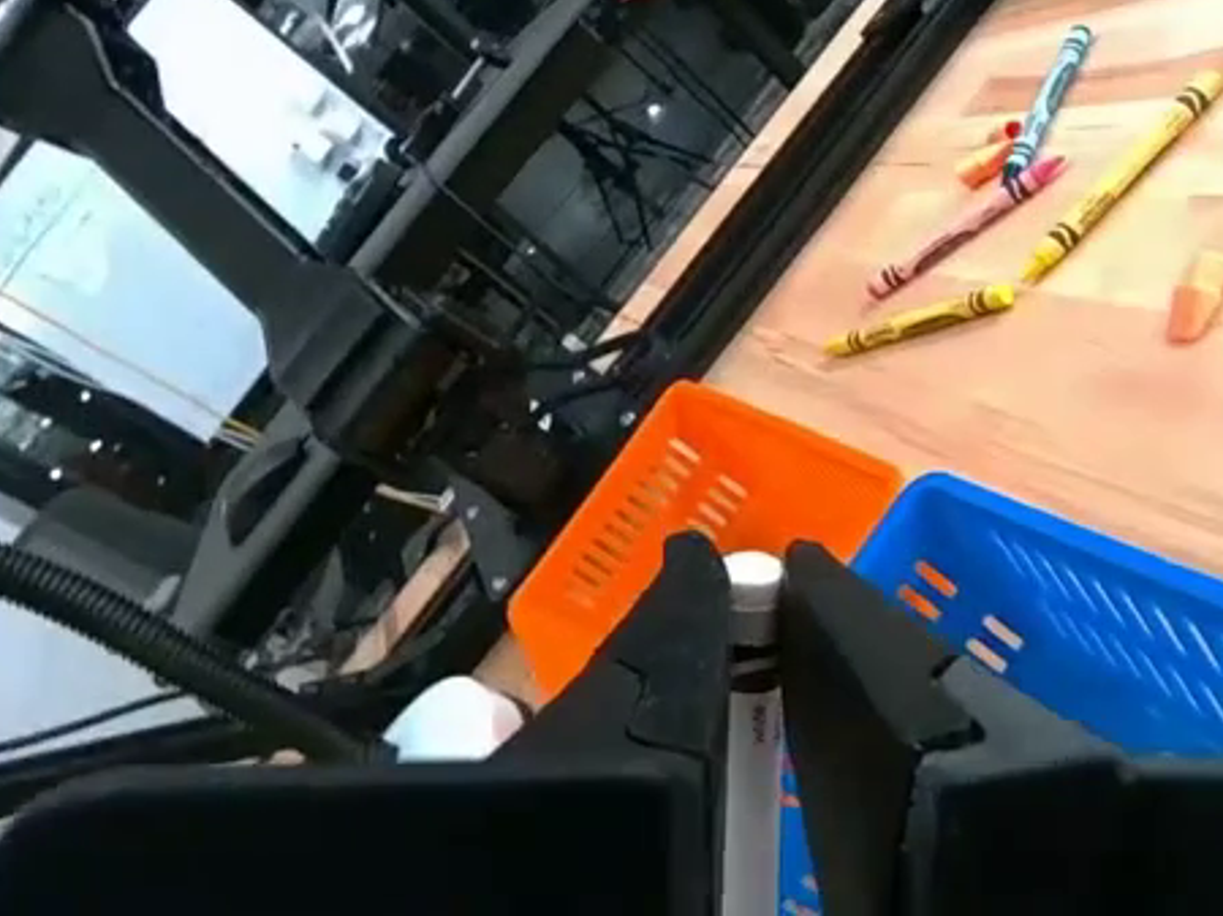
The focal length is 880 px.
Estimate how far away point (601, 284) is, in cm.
348.4
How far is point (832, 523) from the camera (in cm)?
30.4
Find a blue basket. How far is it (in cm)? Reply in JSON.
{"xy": [1189, 667], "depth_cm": 17.0}
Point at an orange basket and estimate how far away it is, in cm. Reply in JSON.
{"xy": [724, 471], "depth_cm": 35.5}
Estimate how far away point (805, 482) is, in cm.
29.5
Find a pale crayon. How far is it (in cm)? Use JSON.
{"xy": [1012, 194], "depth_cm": 34.9}
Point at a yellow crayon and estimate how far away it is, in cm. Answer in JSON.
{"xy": [1205, 85], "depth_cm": 29.7}
